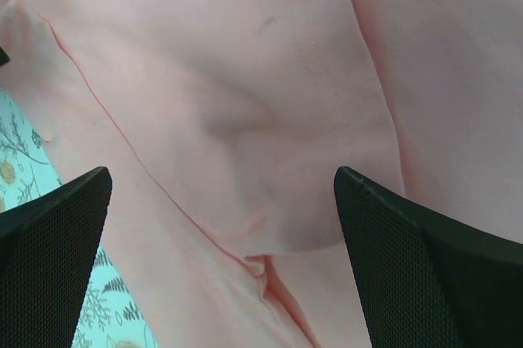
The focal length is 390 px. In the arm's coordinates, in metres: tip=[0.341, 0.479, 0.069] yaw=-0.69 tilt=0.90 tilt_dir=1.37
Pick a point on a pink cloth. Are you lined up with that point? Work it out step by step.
Pink cloth: at (190, 40)
Spot straight below the gripper: (269, 156)
Gap right in the image ≈ -0.044 m
Gap up in the image ≈ 0.056 m
Image right, in the arm's axes = (cos(yaw), sin(yaw)) = (cos(-0.69), sin(-0.69)) = (0.771, -0.637)
Image up, in the arm's axes = (-sin(yaw), cos(yaw)) = (0.637, 0.771)
Move = gap right × image right + gap up × image up = -0.044 × (0.771, -0.637) + 0.056 × (0.637, 0.771) = (0.002, 0.071) m
Target = tip + move = (0.341, 0.479) + (0.002, 0.071) = (0.343, 0.550) m
Distance to move = √(0.002² + 0.071²) = 0.071 m
Lined up (within 0.02 m)? 0.071 ≥ 0.02, so no
